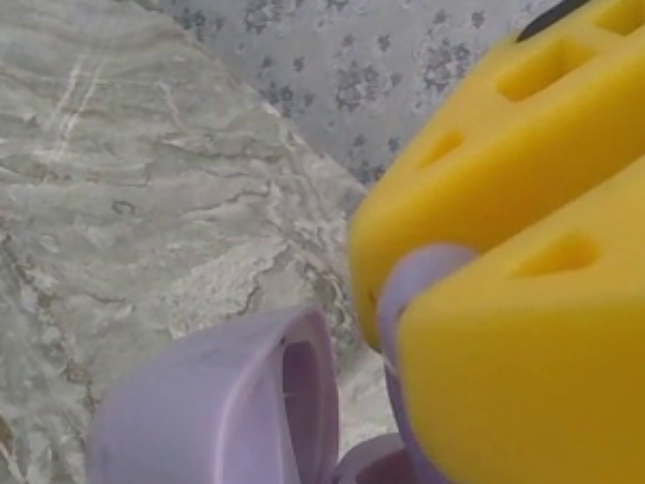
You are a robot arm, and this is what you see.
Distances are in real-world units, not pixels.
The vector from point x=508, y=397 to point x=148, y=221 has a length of 45 centimeters.
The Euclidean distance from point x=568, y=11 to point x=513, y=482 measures 6 centimeters.
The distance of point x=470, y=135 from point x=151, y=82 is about 56 centimeters.
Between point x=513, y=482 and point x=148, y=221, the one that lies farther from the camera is point x=148, y=221.
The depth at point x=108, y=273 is 44 centimeters.
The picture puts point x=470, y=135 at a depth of 8 centimeters.
